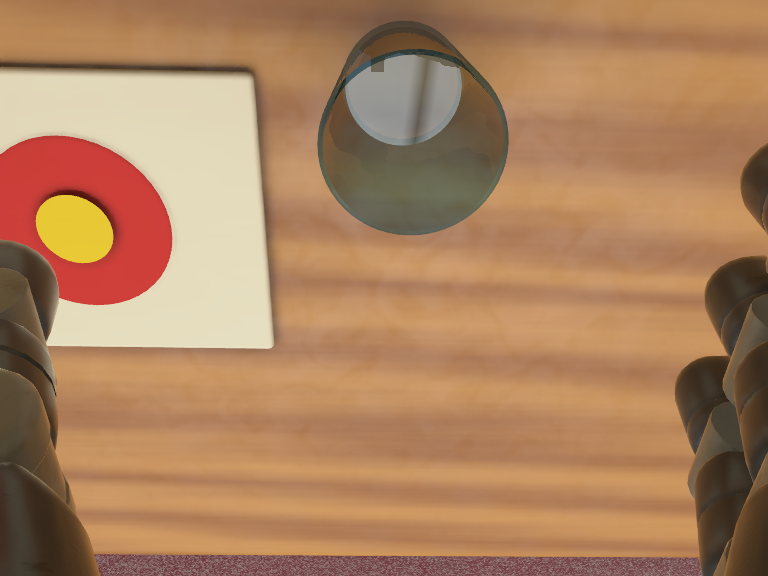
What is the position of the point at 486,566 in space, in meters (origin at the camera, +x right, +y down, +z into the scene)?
(0.201, 0.545, 1.259)

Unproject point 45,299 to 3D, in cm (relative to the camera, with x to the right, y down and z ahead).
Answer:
(-7.7, 0.3, 14.5)

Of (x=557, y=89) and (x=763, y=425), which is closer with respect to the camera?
(x=763, y=425)

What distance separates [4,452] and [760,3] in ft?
1.266

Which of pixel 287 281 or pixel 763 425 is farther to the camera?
pixel 287 281

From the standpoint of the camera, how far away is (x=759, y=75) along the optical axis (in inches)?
13.80

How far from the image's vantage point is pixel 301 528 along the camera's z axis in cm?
53.1

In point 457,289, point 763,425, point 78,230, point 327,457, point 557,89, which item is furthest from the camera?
point 327,457

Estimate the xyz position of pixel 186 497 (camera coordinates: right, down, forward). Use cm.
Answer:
(-15.7, 16.7, 51.1)

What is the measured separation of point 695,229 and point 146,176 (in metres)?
0.331

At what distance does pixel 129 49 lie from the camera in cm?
34.0

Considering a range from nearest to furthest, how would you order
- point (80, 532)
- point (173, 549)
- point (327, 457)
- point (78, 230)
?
point (80, 532), point (78, 230), point (327, 457), point (173, 549)

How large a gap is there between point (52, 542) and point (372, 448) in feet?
1.365

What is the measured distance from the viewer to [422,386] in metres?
0.457

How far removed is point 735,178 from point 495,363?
0.616ft

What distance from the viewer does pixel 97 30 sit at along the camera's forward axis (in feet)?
1.099

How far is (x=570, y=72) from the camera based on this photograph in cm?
34.9

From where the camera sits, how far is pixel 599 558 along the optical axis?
49.23 inches

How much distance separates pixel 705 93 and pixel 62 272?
0.391 metres

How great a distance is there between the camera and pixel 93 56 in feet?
1.121

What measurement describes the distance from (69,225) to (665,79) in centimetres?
34.7

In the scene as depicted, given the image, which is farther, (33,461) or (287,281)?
(287,281)

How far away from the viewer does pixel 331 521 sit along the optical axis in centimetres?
52.7
